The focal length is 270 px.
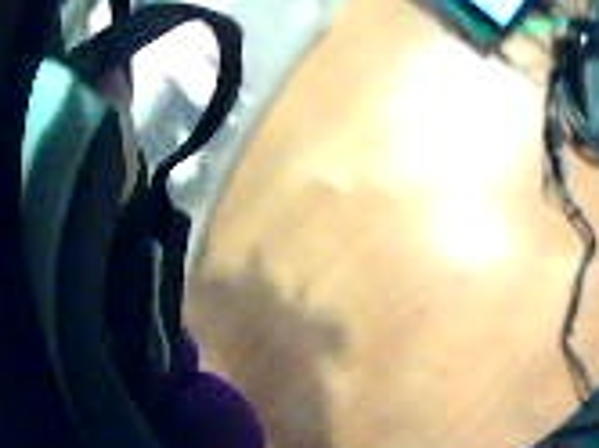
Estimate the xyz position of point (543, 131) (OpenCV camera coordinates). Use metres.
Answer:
(0.239, -0.094, 0.190)

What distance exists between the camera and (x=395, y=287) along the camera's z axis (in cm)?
26.0

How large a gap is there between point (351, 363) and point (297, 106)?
0.26 meters

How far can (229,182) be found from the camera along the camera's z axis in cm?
28.9

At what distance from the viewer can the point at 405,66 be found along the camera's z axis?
0.23m

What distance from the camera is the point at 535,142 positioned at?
19.5 centimetres

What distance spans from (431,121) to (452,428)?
1.176 ft

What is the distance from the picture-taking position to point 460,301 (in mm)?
239

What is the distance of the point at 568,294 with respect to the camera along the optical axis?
19.7cm

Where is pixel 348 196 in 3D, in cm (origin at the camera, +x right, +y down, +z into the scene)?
(4.5, -2.5, 26.1)

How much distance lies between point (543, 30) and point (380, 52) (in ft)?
0.65

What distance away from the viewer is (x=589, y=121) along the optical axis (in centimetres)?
15.0

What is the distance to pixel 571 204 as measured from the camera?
0.18 metres

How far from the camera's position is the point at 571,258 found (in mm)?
192

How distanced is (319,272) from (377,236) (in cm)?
6.7

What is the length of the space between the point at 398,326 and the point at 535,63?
1.074 ft

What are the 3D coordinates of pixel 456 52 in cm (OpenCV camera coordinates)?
(14.2, -17.8, 21.4)

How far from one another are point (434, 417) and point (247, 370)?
21.6 cm
